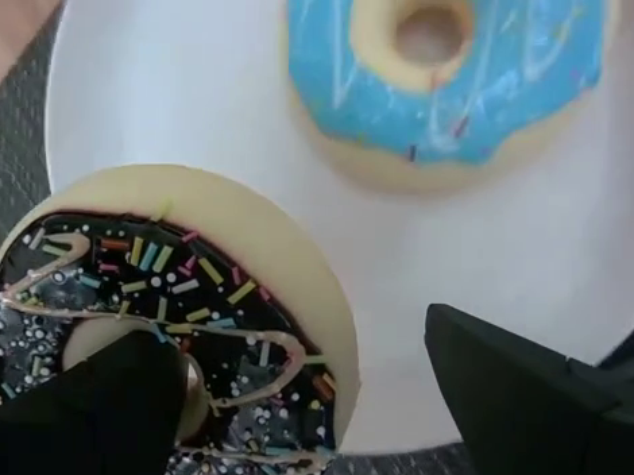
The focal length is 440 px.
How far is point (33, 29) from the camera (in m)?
0.184
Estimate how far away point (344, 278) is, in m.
0.147
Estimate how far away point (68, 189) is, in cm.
8.4
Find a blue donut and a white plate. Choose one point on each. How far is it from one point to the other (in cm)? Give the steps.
Blue donut: at (532, 62), depth ≈ 10.1 cm
White plate: at (551, 250), depth ≈ 12.3 cm
Offset in the image plane ≈ 4.8 cm
Depth offset = 12.3 − 10.1 = 2.2 cm
Total distance = √(offset in the image plane² + depth offset²) = √(4.8² + 2.2²) = 5.3 cm
